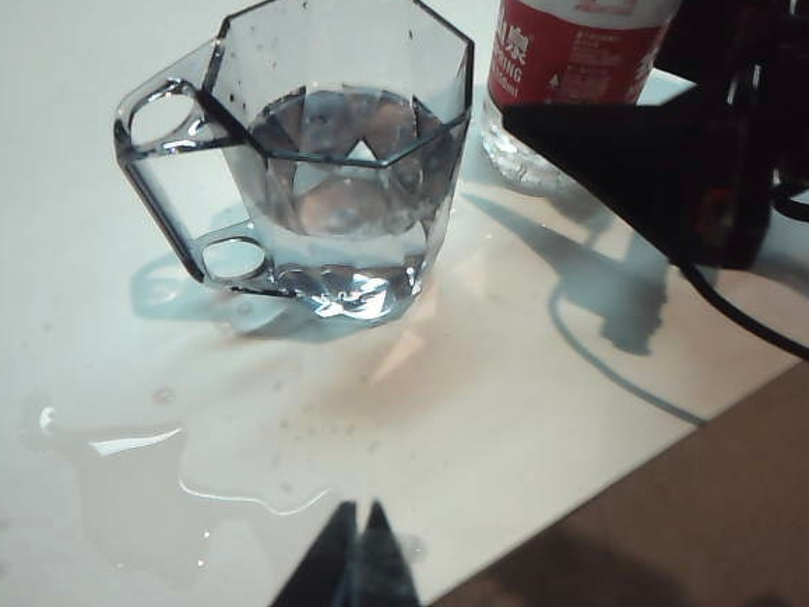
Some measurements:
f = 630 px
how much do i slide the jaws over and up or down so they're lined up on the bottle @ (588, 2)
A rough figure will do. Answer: Right: 6 centimeters and up: 5 centimeters
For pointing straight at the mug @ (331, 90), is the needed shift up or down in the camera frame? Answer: Up
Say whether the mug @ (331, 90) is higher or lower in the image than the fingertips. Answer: Higher
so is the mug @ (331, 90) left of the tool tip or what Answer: Yes
